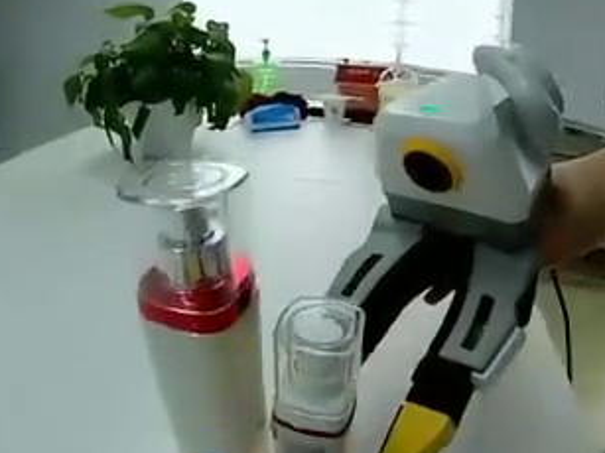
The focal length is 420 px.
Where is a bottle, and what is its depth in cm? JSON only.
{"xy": [318, 339], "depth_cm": 13.6}
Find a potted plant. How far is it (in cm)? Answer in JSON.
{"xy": [146, 91], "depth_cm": 65.7}
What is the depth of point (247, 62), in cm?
207.2
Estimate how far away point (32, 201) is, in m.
0.602
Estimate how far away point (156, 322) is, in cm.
13.9
